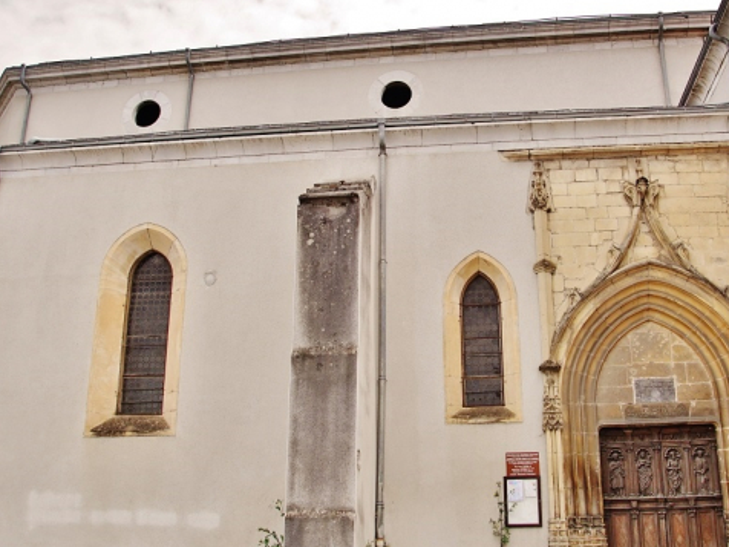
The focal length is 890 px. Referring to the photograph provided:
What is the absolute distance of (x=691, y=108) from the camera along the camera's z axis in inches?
458

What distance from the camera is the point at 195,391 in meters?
11.8

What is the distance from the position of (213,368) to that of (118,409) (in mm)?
1545

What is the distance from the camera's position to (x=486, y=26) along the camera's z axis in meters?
15.7

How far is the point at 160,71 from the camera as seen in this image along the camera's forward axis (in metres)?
17.1

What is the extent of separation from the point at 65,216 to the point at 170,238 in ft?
5.51

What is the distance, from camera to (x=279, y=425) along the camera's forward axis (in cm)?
1135

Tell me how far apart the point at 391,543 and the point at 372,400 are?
1686 millimetres

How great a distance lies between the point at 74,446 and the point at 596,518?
669 centimetres

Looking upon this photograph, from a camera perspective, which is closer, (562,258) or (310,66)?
(562,258)

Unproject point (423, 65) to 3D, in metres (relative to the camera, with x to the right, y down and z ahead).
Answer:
(1.07, -3.80, 16.09)

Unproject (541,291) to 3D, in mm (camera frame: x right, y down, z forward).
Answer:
(2257, 235, 11241)

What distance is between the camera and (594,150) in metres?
11.7

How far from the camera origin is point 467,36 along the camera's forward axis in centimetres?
1573

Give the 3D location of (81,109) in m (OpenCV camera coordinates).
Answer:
(-5.37, -3.14, 17.41)

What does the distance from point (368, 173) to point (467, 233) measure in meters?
1.64

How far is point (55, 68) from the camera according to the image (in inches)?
688

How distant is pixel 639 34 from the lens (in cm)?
1552

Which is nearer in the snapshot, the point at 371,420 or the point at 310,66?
the point at 371,420

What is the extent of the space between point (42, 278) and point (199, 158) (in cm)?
272

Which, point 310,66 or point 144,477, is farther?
point 310,66
